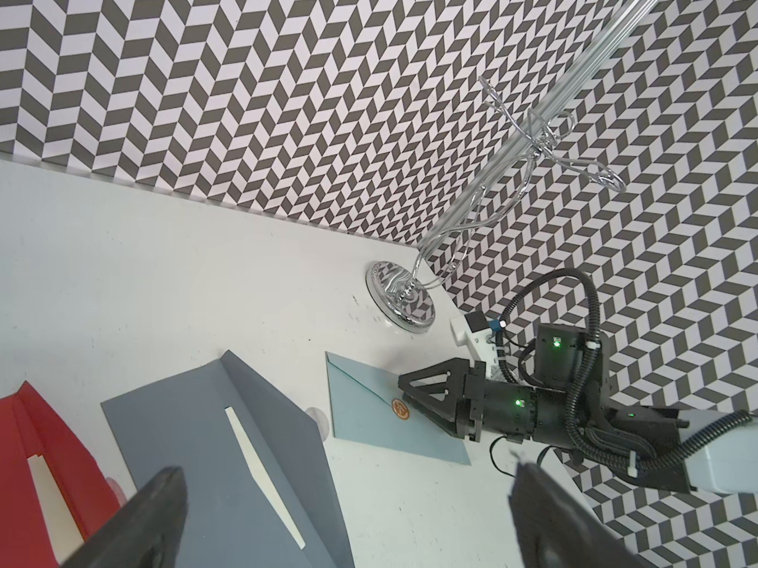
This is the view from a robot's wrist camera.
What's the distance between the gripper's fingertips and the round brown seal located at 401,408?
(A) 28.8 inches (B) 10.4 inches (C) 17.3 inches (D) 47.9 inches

(C) 17.3 inches

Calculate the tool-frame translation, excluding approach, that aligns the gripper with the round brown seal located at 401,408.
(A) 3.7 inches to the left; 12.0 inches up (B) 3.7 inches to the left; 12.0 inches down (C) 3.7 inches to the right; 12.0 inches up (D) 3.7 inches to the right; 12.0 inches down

(D) 3.7 inches to the right; 12.0 inches down

